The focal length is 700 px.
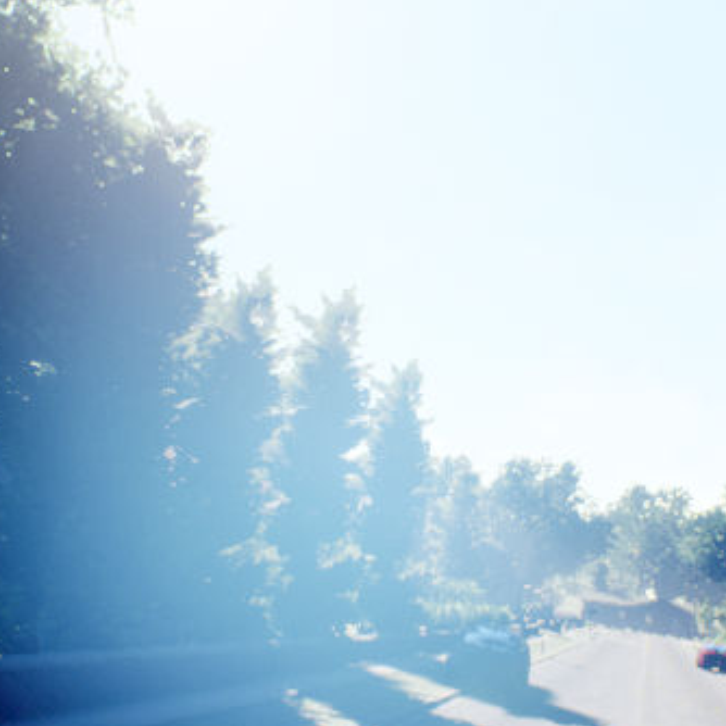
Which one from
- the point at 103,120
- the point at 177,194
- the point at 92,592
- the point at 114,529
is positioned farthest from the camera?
the point at 103,120

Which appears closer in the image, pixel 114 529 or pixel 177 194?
pixel 114 529

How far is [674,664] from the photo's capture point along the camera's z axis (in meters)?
41.6

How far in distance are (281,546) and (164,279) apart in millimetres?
9566

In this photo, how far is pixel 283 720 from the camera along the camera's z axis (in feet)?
36.1

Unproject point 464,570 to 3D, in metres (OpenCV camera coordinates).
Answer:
(9.94, 20.41, 65.98)

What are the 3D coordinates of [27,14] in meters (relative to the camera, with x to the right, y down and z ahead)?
(-6.06, -6.27, 13.53)

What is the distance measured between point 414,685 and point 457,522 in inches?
2161

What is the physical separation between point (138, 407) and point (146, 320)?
1603 mm

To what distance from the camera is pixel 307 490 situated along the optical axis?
19.9 m

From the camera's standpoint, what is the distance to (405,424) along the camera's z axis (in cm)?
2553

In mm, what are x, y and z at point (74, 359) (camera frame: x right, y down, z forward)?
(-4856, 1, 12148)

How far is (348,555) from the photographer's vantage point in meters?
19.0

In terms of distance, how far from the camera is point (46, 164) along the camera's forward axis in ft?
55.1

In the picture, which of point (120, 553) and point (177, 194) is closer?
point (120, 553)

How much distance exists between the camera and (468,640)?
19.4 meters

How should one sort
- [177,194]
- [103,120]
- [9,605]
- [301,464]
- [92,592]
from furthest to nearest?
[301,464] → [103,120] → [177,194] → [92,592] → [9,605]

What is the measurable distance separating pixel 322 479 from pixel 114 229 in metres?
9.27

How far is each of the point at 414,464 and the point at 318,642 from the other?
10829mm

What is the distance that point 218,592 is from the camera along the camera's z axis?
47.0 ft

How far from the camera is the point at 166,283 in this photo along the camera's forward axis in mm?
12609

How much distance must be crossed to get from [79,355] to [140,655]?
5.19 meters

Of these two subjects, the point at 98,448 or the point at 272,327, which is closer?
the point at 98,448
